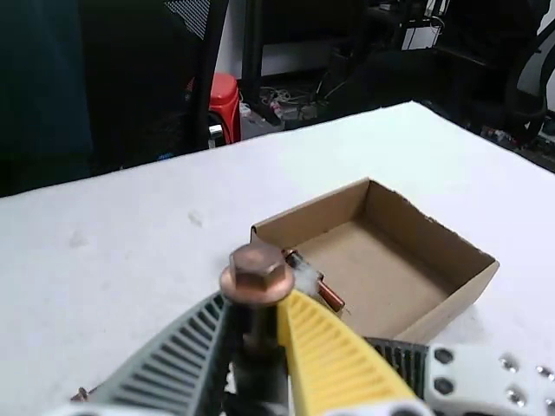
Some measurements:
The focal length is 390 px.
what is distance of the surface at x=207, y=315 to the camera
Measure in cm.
about 10.7 centimeters

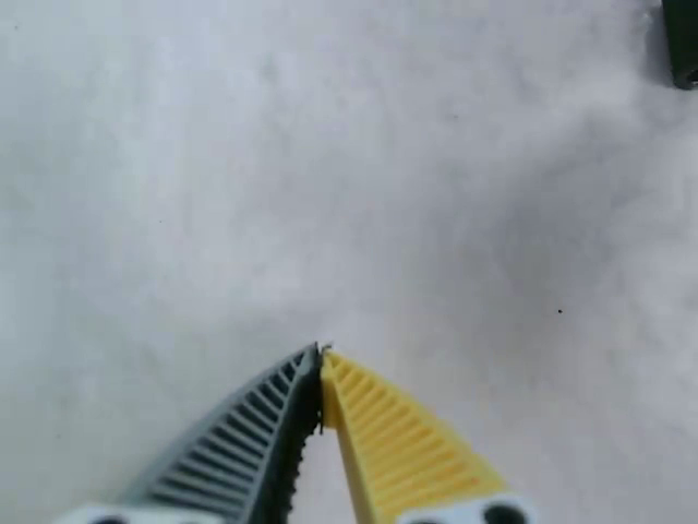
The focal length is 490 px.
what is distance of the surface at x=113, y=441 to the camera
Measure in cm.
about 13.9 centimeters

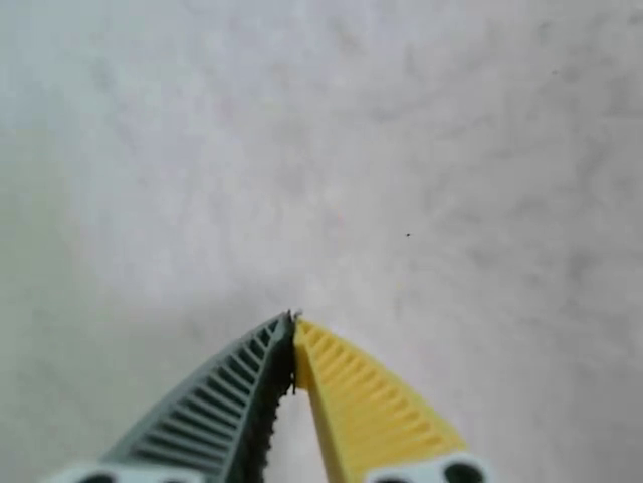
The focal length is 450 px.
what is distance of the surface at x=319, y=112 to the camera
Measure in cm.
about 15.6 centimeters

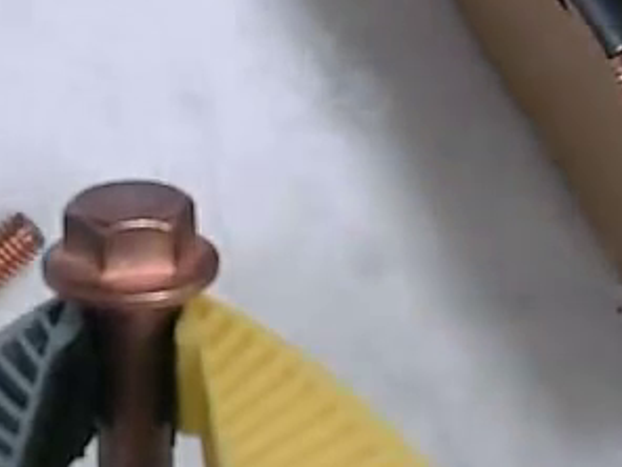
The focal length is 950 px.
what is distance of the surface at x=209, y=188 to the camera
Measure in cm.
about 18.6 centimeters

